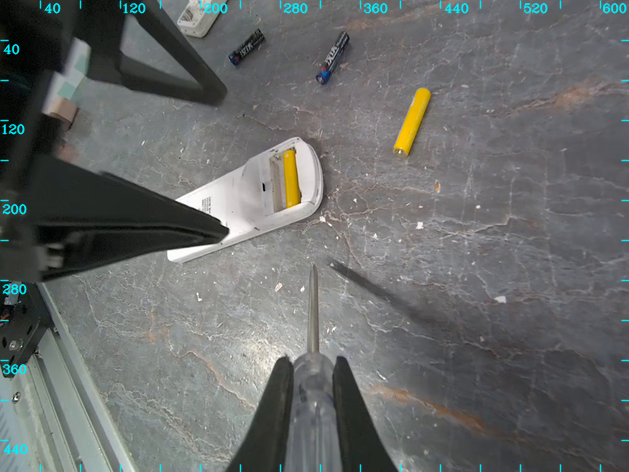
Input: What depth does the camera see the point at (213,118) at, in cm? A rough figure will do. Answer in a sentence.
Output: The picture puts the point at (213,118) at a depth of 27 cm.
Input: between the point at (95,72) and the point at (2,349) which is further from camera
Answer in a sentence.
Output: Of the pair the point at (95,72) and the point at (2,349), the one farther out is the point at (2,349).
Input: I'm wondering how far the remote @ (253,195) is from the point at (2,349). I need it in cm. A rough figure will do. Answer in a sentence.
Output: The direct distance between the point at (2,349) and the remote @ (253,195) works out to 37 cm.
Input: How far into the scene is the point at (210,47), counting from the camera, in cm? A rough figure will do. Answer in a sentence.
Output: The estimated depth of the point at (210,47) from the camera is 31 cm.
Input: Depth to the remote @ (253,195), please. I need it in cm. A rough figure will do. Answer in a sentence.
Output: The distance from the camera to the remote @ (253,195) is 20 cm.
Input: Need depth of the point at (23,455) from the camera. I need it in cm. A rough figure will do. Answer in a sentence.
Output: The camera depth at the point at (23,455) is 25 cm.
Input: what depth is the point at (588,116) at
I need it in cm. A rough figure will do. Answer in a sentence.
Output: The range from the camera to the point at (588,116) is 14 cm.
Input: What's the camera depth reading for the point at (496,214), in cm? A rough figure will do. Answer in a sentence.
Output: The point at (496,214) is at a depth of 14 cm.
